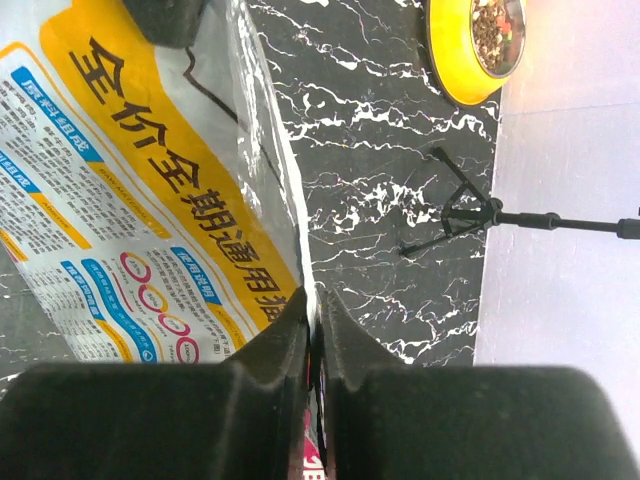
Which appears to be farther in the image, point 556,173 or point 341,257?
point 556,173

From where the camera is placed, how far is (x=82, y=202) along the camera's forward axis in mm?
167

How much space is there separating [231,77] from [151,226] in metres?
0.09

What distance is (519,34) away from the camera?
1.911ft

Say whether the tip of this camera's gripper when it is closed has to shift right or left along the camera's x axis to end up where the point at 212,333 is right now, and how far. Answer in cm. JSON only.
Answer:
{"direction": "left", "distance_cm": 5.4}

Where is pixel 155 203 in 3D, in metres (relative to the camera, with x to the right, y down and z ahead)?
(-0.065, -0.016, 0.154)

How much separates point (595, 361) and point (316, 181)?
0.49 metres

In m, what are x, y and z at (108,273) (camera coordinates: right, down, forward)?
(-0.108, 0.015, 0.198)

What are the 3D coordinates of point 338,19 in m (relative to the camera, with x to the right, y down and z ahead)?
(0.020, -0.255, 0.442)

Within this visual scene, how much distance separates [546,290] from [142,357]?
0.61m

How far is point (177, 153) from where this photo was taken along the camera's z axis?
0.430ft

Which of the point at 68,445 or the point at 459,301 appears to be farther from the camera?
the point at 459,301

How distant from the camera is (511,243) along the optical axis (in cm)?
66.4

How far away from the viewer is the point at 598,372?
572 mm

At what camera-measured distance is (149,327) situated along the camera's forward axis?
21.8cm

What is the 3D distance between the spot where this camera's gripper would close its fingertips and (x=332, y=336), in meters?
0.06

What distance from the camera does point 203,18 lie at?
9.6cm

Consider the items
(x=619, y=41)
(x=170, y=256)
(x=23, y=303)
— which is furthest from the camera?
(x=619, y=41)

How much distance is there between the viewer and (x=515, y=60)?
58.6 cm

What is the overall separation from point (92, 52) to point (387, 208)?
0.45 meters

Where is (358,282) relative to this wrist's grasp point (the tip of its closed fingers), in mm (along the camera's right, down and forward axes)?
(51, 31, 367)

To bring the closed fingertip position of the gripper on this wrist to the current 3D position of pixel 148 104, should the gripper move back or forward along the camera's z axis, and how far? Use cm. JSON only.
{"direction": "back", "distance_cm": 3.2}

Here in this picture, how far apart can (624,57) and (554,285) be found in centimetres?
33.4

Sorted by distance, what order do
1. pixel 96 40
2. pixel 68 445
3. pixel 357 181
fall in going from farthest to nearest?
pixel 357 181
pixel 96 40
pixel 68 445

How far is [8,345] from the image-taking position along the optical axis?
300 mm

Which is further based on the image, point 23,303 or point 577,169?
point 577,169

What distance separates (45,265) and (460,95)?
0.56m
